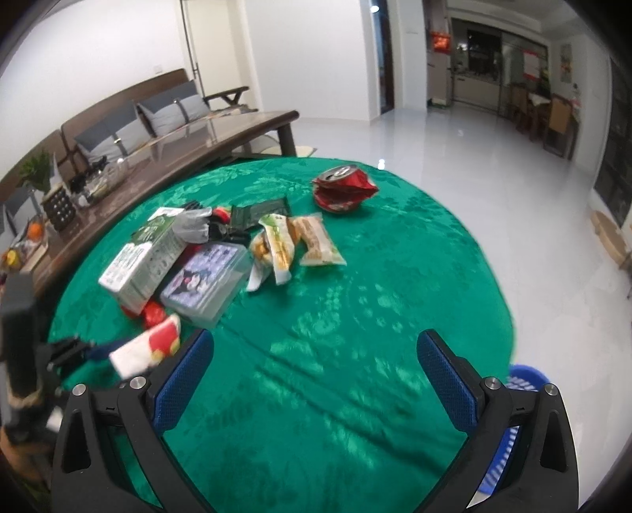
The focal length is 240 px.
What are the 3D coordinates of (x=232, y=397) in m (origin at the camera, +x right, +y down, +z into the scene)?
(-0.063, 0.105, 0.161)

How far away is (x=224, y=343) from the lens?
197mm

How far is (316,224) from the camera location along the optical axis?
0.893 feet

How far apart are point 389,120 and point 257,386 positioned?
2.880 metres

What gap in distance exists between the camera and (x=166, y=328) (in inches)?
7.47

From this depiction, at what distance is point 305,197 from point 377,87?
2.530m

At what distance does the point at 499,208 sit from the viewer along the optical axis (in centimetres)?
105.1

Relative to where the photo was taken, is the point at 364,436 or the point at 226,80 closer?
the point at 364,436

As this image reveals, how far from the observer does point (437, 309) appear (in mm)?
194

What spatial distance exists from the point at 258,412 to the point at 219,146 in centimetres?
66.5

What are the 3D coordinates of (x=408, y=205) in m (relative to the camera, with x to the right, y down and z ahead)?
(0.132, -0.079, 0.315)

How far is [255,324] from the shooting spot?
0.208 m

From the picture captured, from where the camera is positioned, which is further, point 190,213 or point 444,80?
point 444,80

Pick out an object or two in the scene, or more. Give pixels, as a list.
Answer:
- blue basket (525, 379)

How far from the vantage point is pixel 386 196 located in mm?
335

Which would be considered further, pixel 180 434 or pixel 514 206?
pixel 514 206

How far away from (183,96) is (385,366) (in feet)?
7.809

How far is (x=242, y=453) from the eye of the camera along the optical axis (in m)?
0.129
